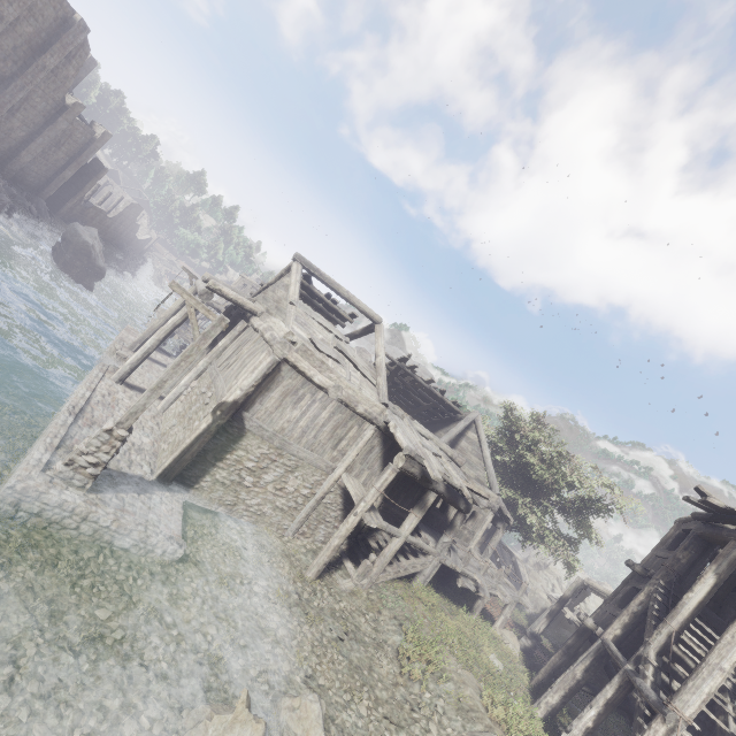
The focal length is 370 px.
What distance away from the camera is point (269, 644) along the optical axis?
8633mm

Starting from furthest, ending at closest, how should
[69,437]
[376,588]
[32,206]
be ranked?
[32,206], [376,588], [69,437]

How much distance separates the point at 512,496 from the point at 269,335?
19.7 meters

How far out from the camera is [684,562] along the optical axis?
1233cm

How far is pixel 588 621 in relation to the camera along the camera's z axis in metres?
13.6

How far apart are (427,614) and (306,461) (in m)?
6.79

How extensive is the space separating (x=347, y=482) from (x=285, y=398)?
13.1ft

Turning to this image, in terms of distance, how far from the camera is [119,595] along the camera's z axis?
7.49 meters

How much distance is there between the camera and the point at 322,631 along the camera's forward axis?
10.1 m

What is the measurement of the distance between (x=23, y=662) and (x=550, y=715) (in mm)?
14759

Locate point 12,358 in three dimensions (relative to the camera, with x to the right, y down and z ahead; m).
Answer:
(-12.33, -0.34, 12.75)

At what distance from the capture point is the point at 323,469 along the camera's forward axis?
1372cm

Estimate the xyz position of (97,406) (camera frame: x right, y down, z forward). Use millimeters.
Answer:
(-8739, 1243, 11875)

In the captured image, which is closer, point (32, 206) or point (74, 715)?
point (74, 715)

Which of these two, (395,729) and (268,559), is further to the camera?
(268,559)

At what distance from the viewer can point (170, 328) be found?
1445 centimetres

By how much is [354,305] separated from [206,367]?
6991mm

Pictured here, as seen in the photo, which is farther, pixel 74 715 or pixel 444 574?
pixel 444 574

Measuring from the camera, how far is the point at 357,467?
47.2ft

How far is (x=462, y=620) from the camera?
604 inches

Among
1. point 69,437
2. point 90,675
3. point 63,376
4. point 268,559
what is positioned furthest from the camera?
point 63,376

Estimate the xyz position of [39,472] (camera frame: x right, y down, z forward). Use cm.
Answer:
(-708, 224, 794)

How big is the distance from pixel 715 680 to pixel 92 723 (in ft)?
39.5
